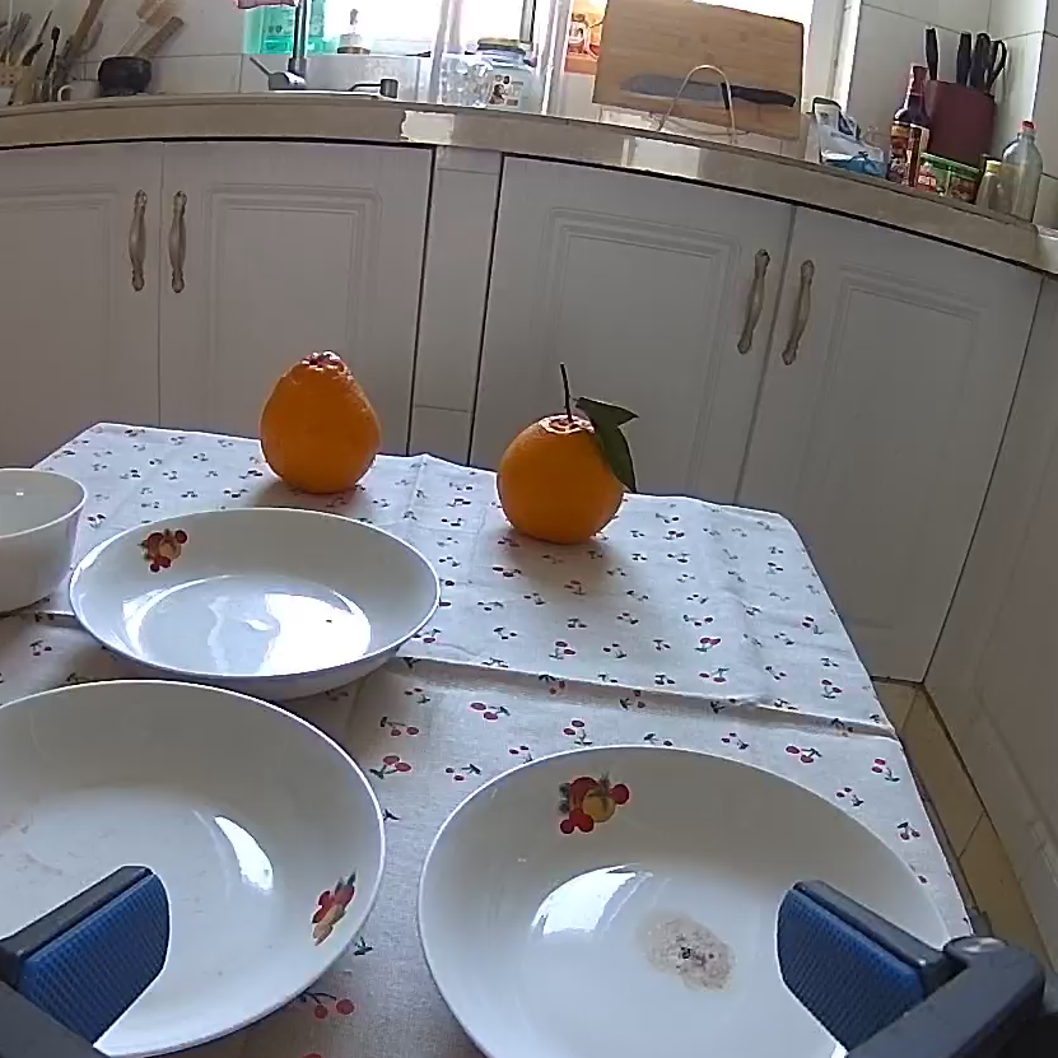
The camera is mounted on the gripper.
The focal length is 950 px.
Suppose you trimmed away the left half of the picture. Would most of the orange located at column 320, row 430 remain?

no

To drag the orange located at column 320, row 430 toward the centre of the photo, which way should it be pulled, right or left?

right

